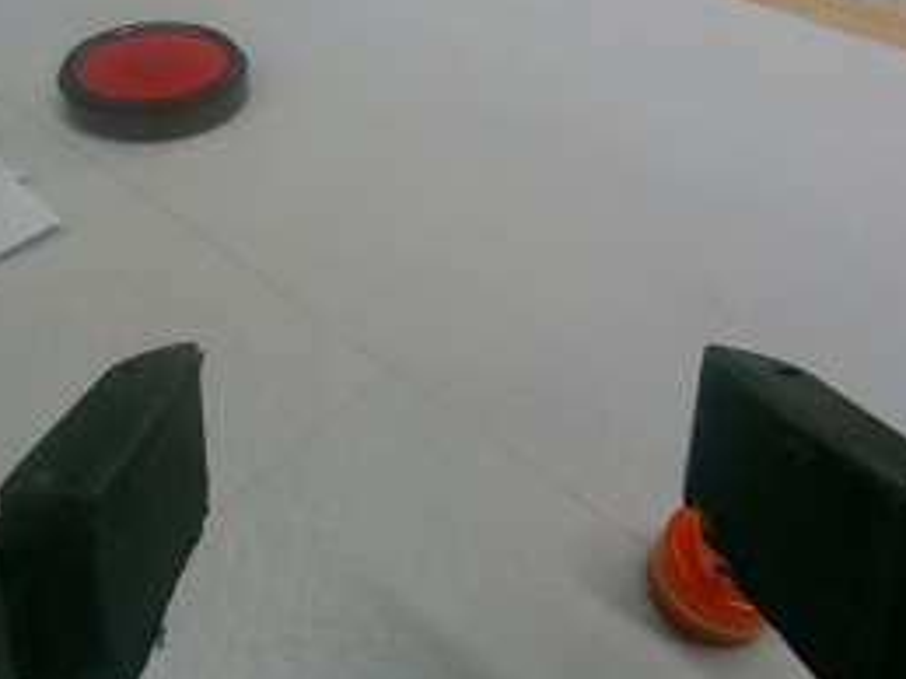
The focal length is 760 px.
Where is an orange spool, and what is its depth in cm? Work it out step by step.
Location: (704, 607)
Edges: (661, 533), (730, 646)
Apparent size = √((730 − 661)² + (646 − 533)²) = 132 px
Actual size ≈ 2.4 cm
Depth = focal length × actual size ÷ apparent size = 760 × 2.4 ÷ 132 = 13.8 cm
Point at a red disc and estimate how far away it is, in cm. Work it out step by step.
Location: (152, 64)
Edges: (78, 66), (225, 66)
Apparent size = 225 − 78 = 147 px
Actual size ≈ 5.4 cm
Depth = focal length × actual size ÷ apparent size = 760 × 5.4 ÷ 147 = 27.9 cm
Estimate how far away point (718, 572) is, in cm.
14.5
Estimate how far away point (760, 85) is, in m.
0.306
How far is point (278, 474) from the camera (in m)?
0.175
